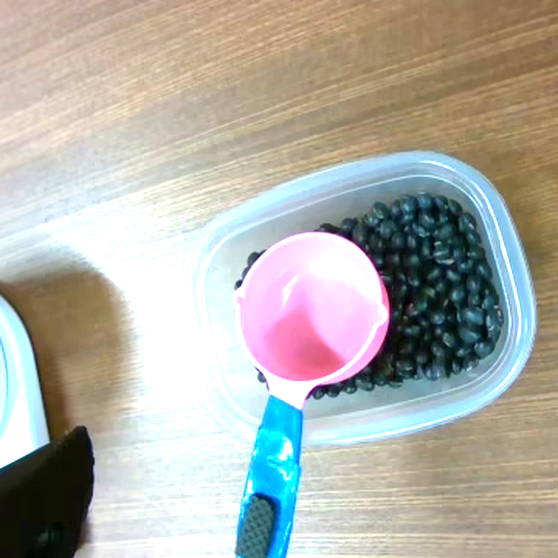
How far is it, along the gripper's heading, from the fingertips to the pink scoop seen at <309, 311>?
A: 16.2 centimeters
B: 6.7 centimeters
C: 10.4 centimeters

A

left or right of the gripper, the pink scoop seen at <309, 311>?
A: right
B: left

B

